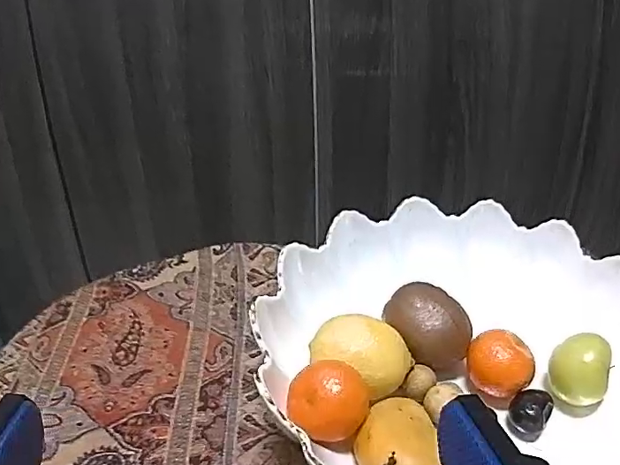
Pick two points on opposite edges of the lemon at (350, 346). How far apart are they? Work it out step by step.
True size ≈ 6.1 cm
Opposite edges: (318, 328), (405, 377)
Apparent size = sqrt((405 - 318)^2 + (377 - 328)^2) = 100 px
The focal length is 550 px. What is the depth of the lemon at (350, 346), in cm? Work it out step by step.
Depth = focal length * true size / apparent size = 550 * 6.1 / 100 = 33.5 cm
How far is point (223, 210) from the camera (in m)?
0.860
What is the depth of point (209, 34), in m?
0.708
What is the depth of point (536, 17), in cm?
65.0
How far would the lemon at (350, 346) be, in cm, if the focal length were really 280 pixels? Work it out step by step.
Depth = focal length * true size / apparent size = 280 * 6.1 / 100 = 17.1 cm
